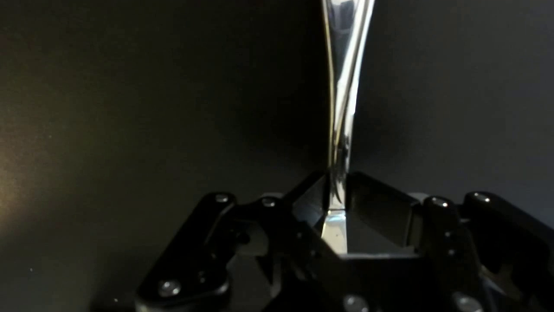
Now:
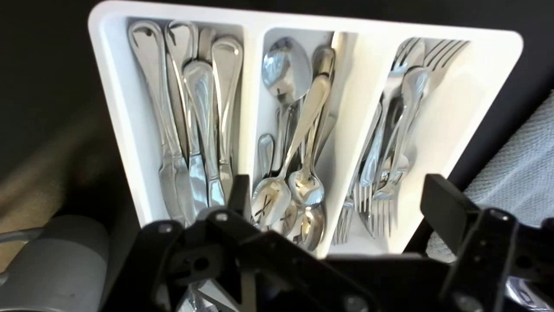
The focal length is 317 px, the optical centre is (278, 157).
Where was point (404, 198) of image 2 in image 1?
out of view
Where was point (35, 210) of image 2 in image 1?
out of view
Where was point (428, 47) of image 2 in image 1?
out of view
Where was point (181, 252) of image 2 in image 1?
on the gripper
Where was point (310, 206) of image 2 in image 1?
out of view
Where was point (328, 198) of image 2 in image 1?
out of view
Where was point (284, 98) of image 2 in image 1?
out of view
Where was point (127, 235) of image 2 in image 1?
out of view
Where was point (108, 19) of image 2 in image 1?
out of view
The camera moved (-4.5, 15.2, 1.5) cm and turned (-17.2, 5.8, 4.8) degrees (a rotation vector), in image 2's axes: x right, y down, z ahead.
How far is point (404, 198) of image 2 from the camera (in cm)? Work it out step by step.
In image 1: out of view, so can't triangulate
Depth by eye ≈ 34.3 cm
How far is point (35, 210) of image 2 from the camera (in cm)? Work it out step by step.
In image 1: out of view, so can't triangulate
Depth by eye ≈ 32.5 cm
